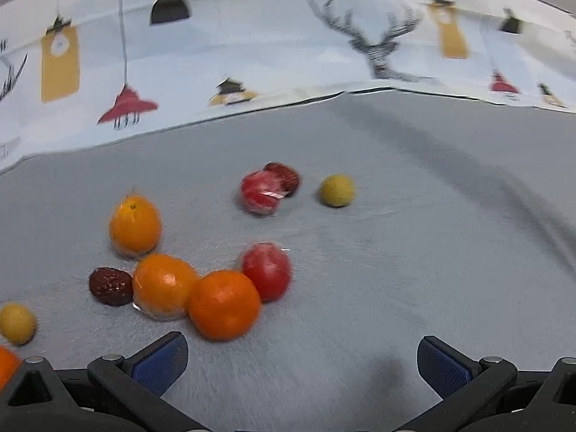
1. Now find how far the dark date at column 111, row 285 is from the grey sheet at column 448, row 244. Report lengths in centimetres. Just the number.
22.5
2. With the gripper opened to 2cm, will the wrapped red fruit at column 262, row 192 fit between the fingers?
no
